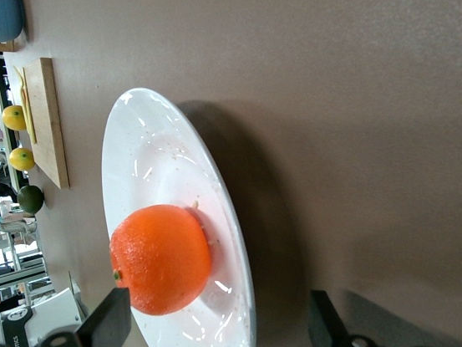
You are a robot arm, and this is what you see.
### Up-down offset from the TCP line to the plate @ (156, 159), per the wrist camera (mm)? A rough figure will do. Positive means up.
66

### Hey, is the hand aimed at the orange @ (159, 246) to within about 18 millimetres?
No

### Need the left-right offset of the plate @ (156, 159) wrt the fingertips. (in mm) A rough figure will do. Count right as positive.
-58

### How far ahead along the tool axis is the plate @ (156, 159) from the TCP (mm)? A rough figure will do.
106

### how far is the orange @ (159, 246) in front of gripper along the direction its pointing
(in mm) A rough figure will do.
38

